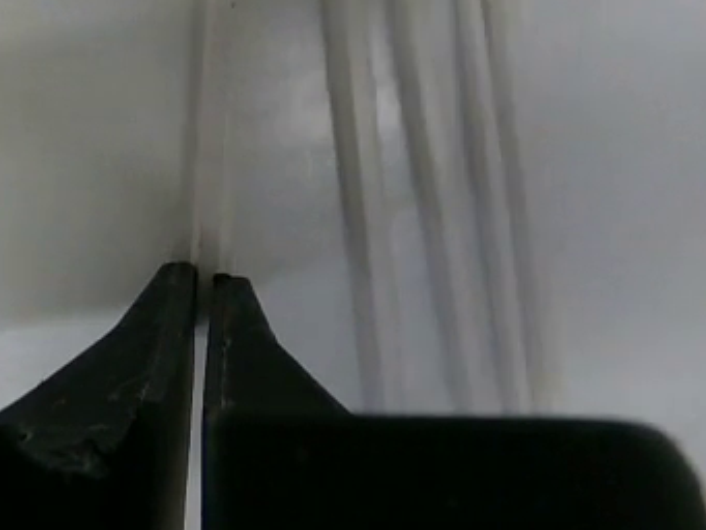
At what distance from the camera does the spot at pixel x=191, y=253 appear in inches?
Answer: Around 5.8 inches
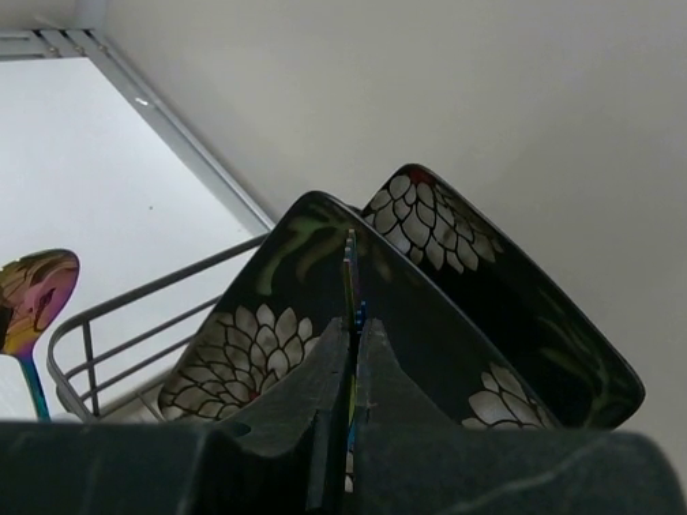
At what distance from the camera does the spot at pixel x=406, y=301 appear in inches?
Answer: Around 9.9 inches
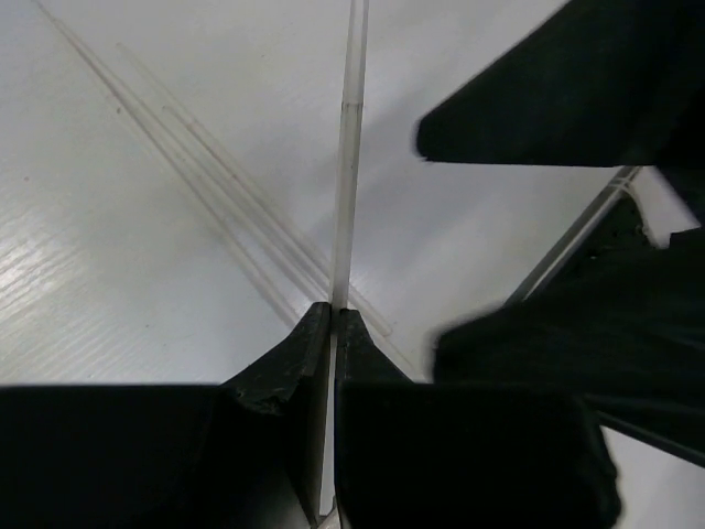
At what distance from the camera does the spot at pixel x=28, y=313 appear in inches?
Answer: Around 8.0 inches
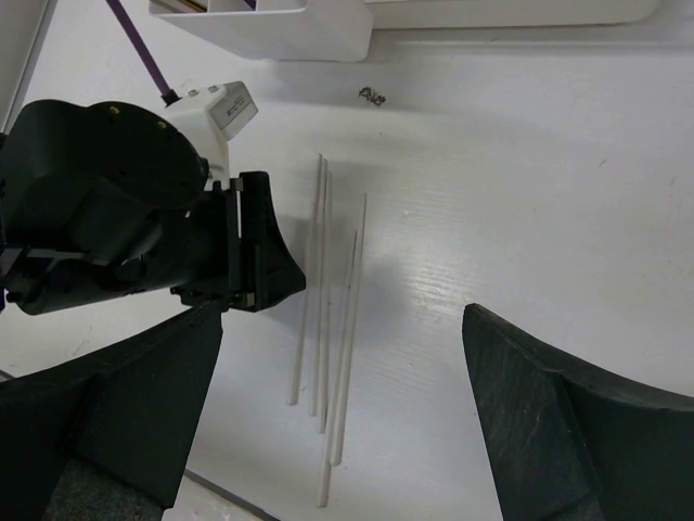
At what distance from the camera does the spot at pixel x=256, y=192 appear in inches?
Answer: Around 11.4 inches
